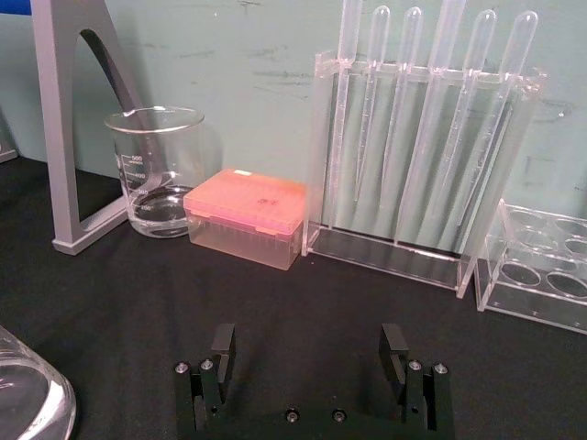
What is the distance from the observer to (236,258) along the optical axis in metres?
0.358

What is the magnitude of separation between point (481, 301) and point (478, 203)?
3.74 inches

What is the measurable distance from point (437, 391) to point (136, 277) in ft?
0.908

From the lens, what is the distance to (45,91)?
30.5cm

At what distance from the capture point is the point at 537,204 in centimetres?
33.0

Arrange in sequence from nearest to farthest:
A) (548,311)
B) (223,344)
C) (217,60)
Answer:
1. (223,344)
2. (548,311)
3. (217,60)

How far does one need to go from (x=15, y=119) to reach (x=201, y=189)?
0.370m

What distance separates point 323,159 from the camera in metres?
0.371

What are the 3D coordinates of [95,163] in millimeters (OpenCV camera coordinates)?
(-276, -80, 508)

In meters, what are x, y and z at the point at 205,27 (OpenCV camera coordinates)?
(-0.085, -0.193, 0.360)

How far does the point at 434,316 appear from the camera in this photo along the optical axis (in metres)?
0.298

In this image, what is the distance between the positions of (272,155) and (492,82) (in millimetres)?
220

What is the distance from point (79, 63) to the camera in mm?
436

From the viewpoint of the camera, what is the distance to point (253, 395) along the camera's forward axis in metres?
0.232

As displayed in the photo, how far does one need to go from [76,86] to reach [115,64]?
0.145m

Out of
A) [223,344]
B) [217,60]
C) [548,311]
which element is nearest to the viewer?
[223,344]

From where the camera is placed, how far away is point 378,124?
34.2 cm

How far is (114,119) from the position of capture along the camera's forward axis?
1.173ft

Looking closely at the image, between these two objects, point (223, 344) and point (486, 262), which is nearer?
point (223, 344)

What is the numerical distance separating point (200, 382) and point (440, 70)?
27.7cm

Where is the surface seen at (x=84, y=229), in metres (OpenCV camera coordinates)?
(-0.208, 0.010, 0.362)

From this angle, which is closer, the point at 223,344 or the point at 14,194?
the point at 223,344

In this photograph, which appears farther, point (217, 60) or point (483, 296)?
point (217, 60)
